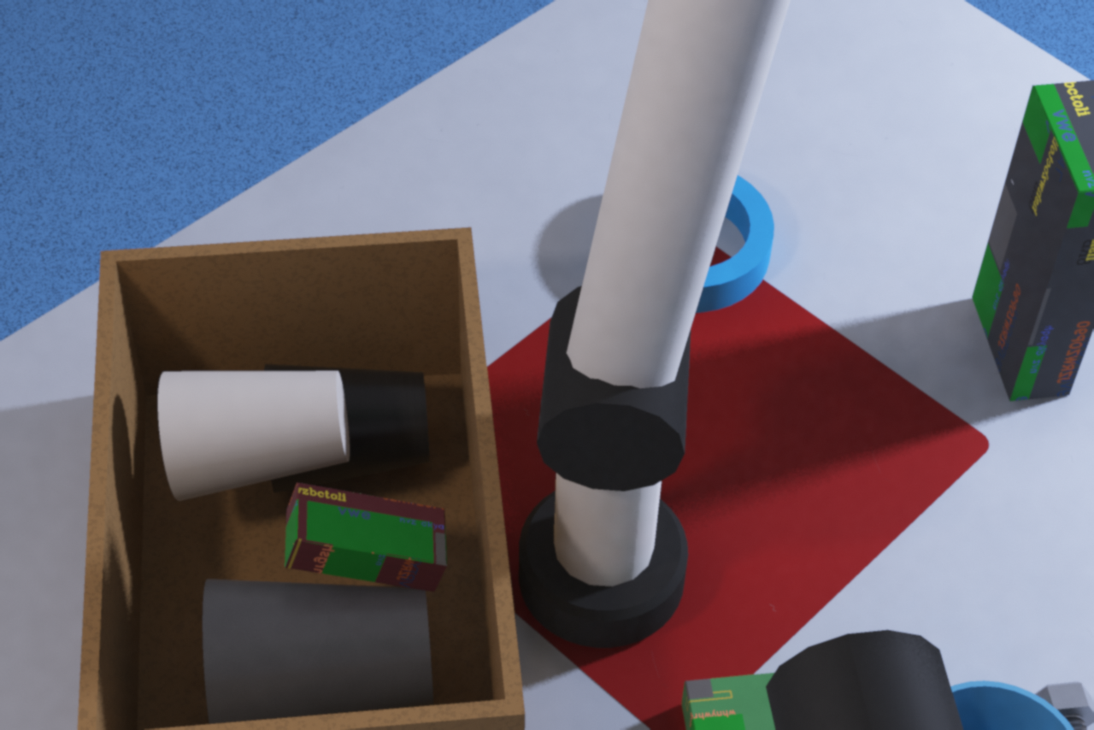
How far does the camera sit from the cup at (249, 426), in metres? Roughly is fine. The camera sees the cup at (249, 426) at a depth of 1.00m.
Quick one: depth of the box at (365, 538), in metres? Roughly is fine. The distance between the lens and the box at (365, 538) is 0.97m.
Tell me the distance between the camera and pixel (1049, 120). Measure in metres. Roughly is fine. The camera depth at pixel (1049, 120) is 1.05m.
What's the 3D distance the box at (365, 538) to the cup at (249, 426), in metres? Roughly is fine. The estimated distance from the cup at (249, 426) to the box at (365, 538) is 0.09m.
nearer the camera? pixel (473, 728) or pixel (228, 5) Depth-wise, of pixel (473, 728) and pixel (228, 5), the nearer is pixel (473, 728).
